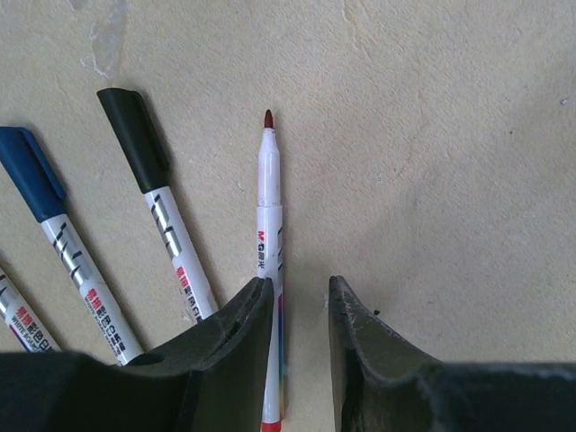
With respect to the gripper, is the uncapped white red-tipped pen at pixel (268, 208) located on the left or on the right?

left

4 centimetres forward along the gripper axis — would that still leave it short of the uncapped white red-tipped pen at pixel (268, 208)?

no

